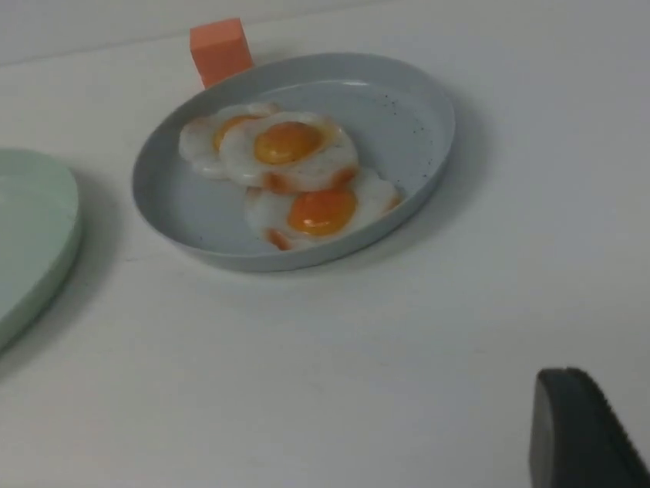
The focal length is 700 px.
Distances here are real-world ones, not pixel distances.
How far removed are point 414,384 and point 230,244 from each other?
133mm

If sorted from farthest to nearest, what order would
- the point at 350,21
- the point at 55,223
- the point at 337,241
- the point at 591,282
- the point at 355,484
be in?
the point at 350,21
the point at 55,223
the point at 337,241
the point at 591,282
the point at 355,484

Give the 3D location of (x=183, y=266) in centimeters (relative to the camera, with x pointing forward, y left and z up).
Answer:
(36.7, 7.3, -1.2)

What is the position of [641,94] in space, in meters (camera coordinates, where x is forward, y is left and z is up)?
(0.386, -0.177, 0.084)

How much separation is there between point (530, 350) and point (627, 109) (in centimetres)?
17.5

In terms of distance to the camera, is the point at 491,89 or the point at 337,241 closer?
the point at 337,241

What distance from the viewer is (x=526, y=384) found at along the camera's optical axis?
0.268 metres

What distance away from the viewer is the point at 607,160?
352 millimetres

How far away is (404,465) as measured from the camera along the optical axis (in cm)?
25.7

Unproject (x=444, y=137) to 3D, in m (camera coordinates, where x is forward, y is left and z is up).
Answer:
(0.391, -0.067, 0.060)

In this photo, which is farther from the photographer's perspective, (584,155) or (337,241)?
(584,155)

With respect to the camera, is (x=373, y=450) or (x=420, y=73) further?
(x=420, y=73)

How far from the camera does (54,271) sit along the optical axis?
36.9cm

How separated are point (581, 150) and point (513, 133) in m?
0.040

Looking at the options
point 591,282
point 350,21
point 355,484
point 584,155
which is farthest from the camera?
point 350,21

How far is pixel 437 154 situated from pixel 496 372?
0.489 feet

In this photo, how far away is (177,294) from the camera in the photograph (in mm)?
353

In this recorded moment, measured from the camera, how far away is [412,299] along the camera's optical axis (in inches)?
12.36

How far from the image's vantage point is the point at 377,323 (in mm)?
309

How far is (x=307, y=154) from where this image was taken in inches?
15.23

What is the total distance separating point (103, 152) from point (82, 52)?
0.160 meters

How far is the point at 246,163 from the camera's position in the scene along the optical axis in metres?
0.391

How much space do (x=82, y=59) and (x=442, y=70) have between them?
29.7cm
